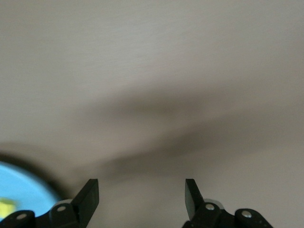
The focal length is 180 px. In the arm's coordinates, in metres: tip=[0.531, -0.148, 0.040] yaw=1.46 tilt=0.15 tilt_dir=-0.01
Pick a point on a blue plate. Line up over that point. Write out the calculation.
Blue plate: pixel (21, 187)
Going straight down, the gripper lands at: (143, 160)
Gap right in the image ≈ -0.139 m
Gap up in the image ≈ -0.027 m
Image right, in the arm's axes = (cos(yaw), sin(yaw)) = (cos(1.46), sin(1.46)) = (0.111, 0.994)
Image up, in the arm's axes = (-sin(yaw), cos(yaw)) = (-0.994, 0.111)
Move = gap right × image right + gap up × image up = -0.139 × (0.111, 0.994) + (-0.027) × (-0.994, 0.111) = (0.011, -0.141) m
Goal = tip + move = (0.531, -0.148) + (0.011, -0.141) = (0.542, -0.289) m
Length of the move = √(0.011² + (-0.141)²) = 0.141 m
Lined up already (within 0.02 m)? 0.141 ≥ 0.02, so no
